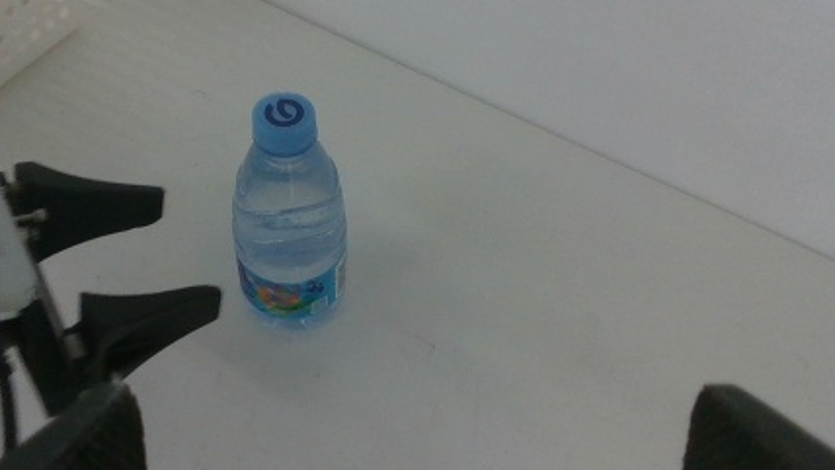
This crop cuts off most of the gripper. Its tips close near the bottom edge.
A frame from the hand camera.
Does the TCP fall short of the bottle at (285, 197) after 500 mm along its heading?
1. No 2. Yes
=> 1.
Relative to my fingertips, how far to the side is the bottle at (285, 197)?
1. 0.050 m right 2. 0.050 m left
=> 2.
